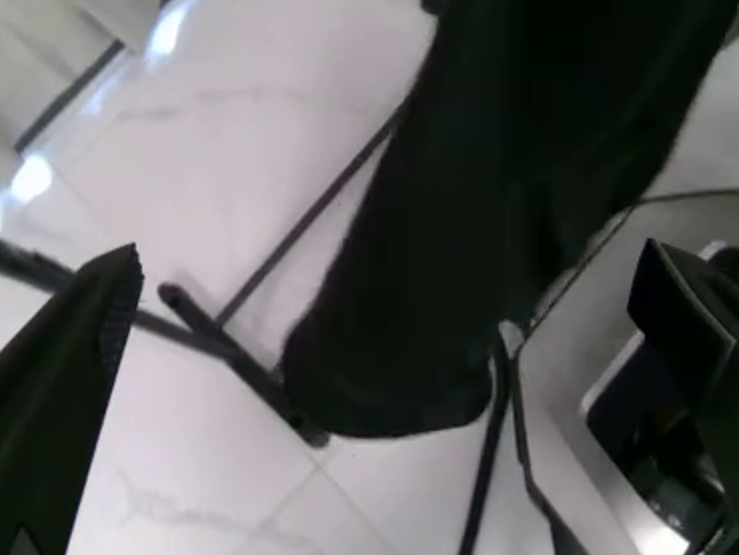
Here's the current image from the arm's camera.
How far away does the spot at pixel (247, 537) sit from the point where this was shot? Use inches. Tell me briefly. 40.3 in from the camera.
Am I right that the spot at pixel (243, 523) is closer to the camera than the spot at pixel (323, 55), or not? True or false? true
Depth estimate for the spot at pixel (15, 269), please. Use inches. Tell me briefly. I'd estimate 23.1 in.
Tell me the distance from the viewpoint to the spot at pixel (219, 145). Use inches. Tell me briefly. Roughly 48.9 in from the viewpoint.
